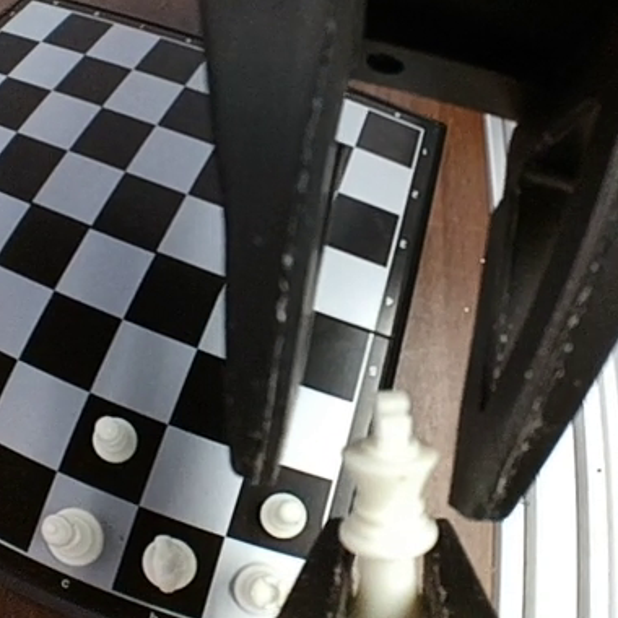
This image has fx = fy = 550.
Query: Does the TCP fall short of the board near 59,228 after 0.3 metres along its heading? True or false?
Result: false
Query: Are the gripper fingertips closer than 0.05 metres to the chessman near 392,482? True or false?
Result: true
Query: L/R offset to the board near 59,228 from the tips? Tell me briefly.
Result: Roughly 0.14 metres to the left.
